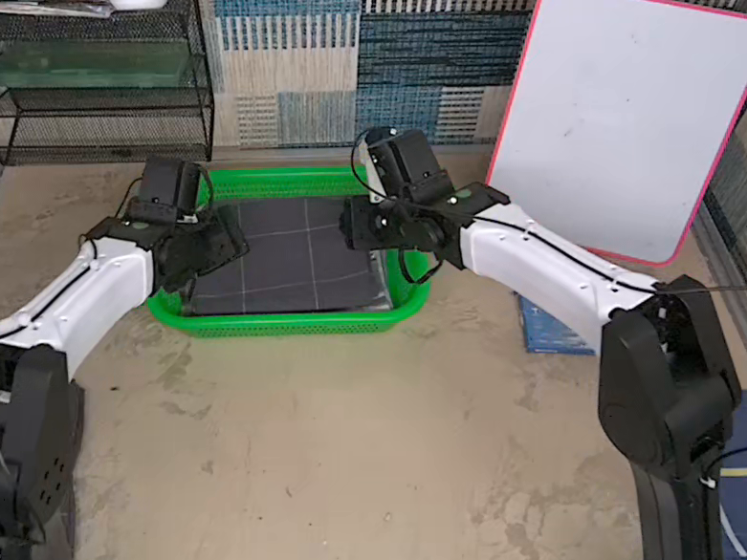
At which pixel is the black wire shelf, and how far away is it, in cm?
(129, 86), 94.8 cm
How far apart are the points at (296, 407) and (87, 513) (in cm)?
28.2
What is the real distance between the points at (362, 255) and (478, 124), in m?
0.369
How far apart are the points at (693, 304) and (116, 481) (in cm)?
67.5
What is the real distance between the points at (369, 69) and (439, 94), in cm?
12.9
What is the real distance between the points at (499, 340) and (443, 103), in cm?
41.8
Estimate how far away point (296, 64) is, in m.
1.139
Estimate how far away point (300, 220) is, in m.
1.054
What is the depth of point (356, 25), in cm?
109.1
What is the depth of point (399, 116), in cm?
122.2
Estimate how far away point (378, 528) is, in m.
0.856
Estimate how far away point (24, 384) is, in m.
0.489
